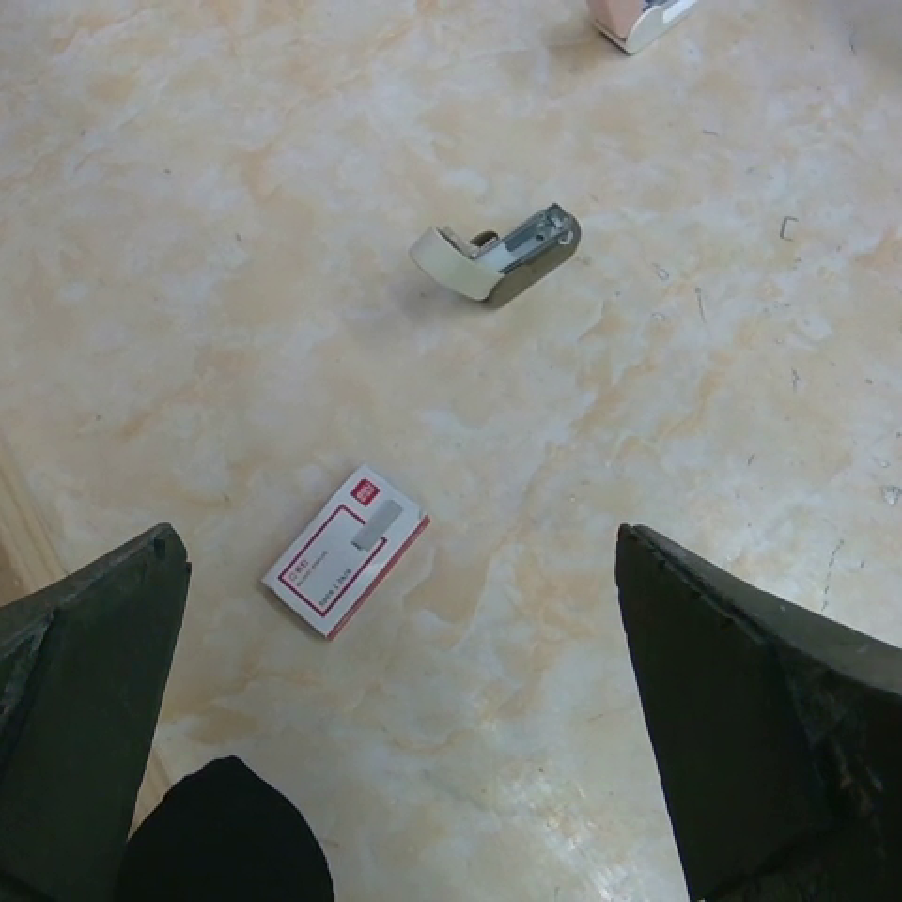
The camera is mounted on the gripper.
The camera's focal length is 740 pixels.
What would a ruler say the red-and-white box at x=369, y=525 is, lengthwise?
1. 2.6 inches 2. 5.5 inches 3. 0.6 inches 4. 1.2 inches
1
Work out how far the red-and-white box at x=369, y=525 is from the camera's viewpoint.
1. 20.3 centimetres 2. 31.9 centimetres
2
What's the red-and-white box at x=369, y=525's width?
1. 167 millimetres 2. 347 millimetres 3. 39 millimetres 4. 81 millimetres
3
